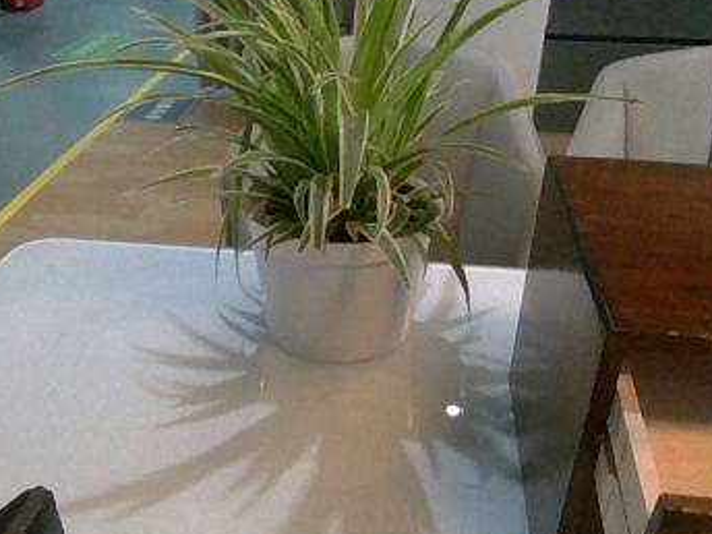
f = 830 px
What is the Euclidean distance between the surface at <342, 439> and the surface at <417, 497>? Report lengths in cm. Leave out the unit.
8.8
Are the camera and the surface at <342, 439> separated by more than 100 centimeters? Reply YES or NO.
NO
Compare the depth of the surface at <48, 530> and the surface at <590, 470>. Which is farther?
surface at <590, 470>
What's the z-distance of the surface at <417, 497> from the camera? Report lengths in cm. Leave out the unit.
60.1
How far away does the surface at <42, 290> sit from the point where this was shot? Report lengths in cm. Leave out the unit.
86.2
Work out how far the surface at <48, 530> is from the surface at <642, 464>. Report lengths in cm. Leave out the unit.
33.4
